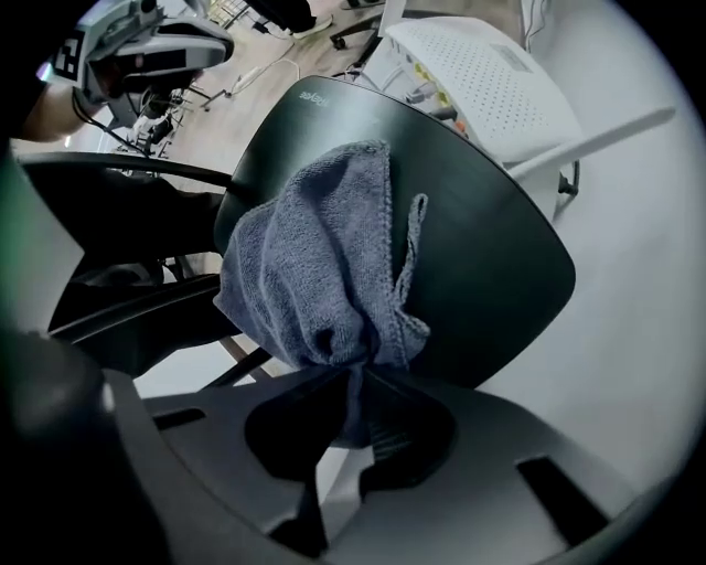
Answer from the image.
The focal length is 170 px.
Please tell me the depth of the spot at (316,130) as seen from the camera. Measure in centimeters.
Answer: 8.5 cm
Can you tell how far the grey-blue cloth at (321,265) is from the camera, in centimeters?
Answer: 9.2 cm
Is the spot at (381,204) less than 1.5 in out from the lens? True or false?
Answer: false
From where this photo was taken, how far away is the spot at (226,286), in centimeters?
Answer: 11.6 cm
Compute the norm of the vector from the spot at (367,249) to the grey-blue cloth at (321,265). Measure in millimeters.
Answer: 28 mm
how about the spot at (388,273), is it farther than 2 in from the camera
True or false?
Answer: true
